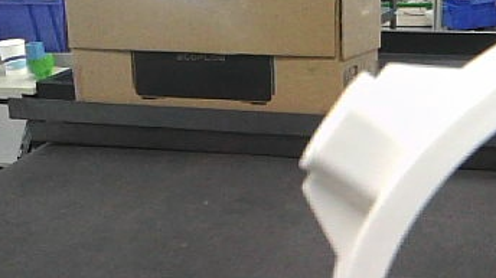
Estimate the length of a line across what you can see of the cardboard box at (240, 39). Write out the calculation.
Real size ≈ 49.4 cm
Endpoints: (68, 34), (379, 43)
Size in the image = √((379 − 68)² + (43 − 34)²) = 311 px
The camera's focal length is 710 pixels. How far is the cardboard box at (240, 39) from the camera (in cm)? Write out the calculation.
Distance from the camera = focal length × real size / size in the image = 710 × 49.4 / 311 = 112.8 cm
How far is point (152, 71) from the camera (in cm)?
112.2
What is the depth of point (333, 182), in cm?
9.8
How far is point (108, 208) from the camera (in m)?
0.973
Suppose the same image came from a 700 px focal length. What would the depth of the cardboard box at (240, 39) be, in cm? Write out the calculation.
Distance from the camera = focal length × real size / size in the image = 700 × 49.4 / 311 = 111.2 cm
